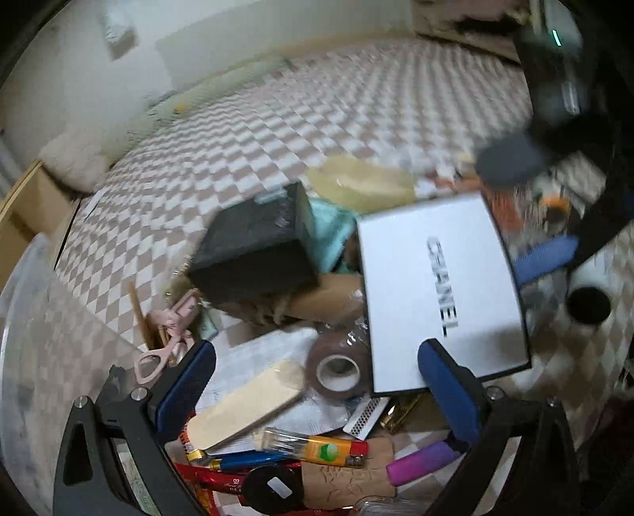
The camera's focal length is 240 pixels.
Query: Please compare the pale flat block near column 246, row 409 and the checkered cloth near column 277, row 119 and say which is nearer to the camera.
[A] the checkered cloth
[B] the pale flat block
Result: [B]
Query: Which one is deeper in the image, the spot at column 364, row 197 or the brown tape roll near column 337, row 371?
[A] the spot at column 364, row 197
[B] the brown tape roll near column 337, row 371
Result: [A]
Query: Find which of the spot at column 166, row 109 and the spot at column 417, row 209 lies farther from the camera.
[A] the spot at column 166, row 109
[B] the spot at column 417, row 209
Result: [A]
